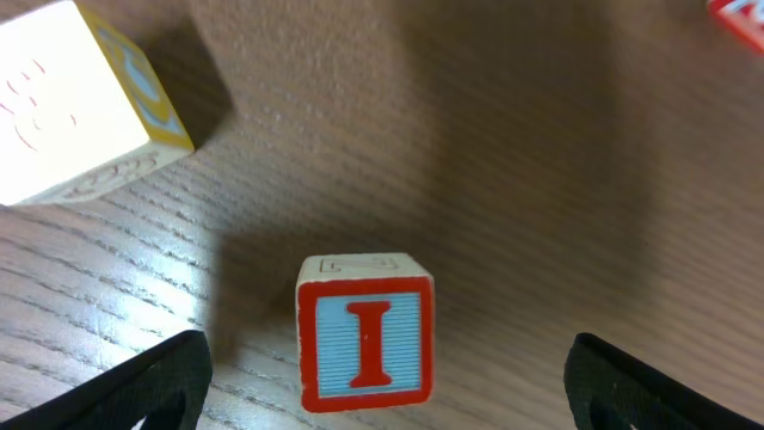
**Question:** Gripper needs to go left or right to reach the pale cube @ column 72, row 108?
**Answer:** Left.

**Question:** How should the TCP move vertically in its camera image, up or down, to point straight at the pale cube @ column 72, row 108?
**Answer:** Up.

